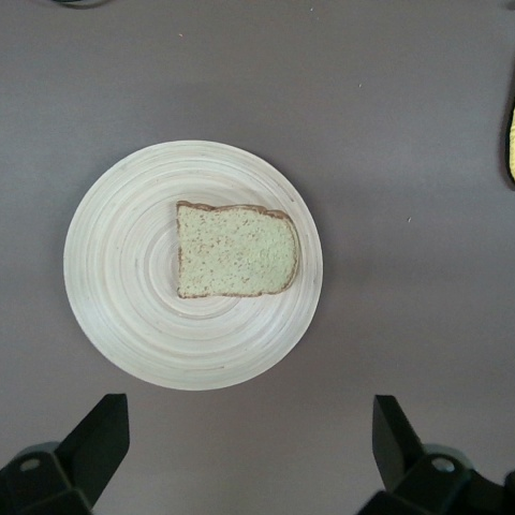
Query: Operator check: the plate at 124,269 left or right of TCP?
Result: left
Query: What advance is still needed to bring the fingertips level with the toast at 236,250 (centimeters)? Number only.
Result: 33.5
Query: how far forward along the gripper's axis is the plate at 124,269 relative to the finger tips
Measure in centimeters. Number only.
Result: 34.1
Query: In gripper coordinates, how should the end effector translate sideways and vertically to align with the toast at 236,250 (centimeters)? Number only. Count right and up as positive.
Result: -3.8, 4.7
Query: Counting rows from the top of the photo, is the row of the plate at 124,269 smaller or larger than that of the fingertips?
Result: smaller
